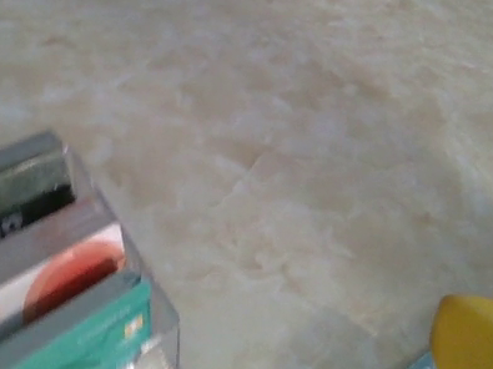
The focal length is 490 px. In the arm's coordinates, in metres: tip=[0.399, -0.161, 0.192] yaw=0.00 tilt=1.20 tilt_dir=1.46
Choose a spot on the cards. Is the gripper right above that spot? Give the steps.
Cards: pixel (19, 298)
Where the gripper would land: below the picture
Offset right in the picture ≈ -0.039 m
Offset up in the picture ≈ 0.046 m
Picture right, in the arm's axes = (cos(yaw), sin(yaw)) = (cos(0.00), sin(0.00)) = (1.000, 0.000)
Picture up, in the arm's axes = (-sin(yaw), cos(yaw)) = (0.000, 1.000)
Move = offset right · picture right + offset up · picture up = -0.039 · (1.000, 0.000) + 0.046 · (0.000, 1.000) = (-0.039, 0.046) m
Target = tip + move = (0.399, -0.161) + (-0.039, 0.046) = (0.360, -0.115) m
Distance to move = √((-0.039)² + 0.046²) = 0.060 m
Lined up (within 0.02 m)? 0.060 ≥ 0.02, so no
